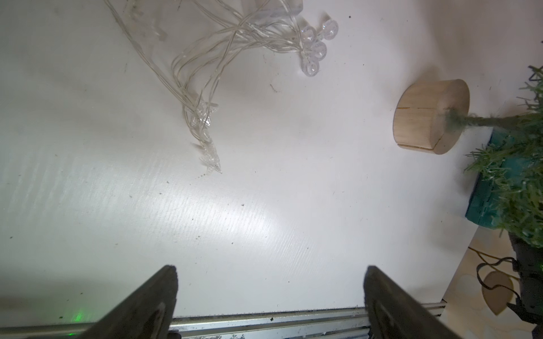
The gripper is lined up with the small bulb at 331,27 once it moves 6 centimeters to the right and 12 centimeters up.
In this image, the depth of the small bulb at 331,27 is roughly 20 centimeters.
